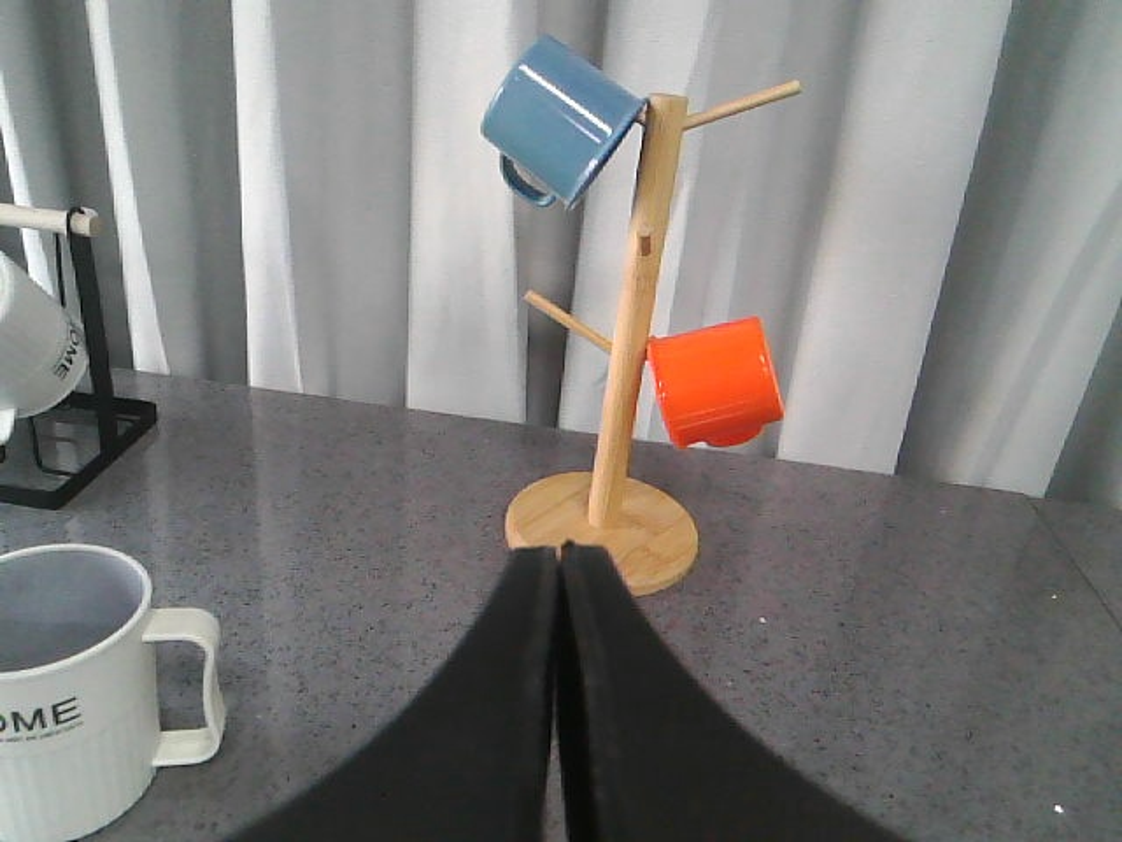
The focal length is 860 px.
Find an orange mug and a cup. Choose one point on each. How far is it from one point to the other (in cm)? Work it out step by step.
Orange mug: at (714, 376), depth ~ 50.0 cm
Cup: at (558, 118), depth ~ 44.8 cm
Difference in the image plane ~ 16.0 cm
Depth difference = 50.0 - 44.8 = 5.2 cm
Total distance = sqrt(difference in the image plane**2 + depth difference**2) = sqrt(16.0**2 + 5.2**2) = 16.8 cm
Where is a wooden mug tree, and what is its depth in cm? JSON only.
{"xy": [602, 507], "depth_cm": 57.3}
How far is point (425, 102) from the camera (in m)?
0.627
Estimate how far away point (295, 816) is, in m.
0.060
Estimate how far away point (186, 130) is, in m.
0.676
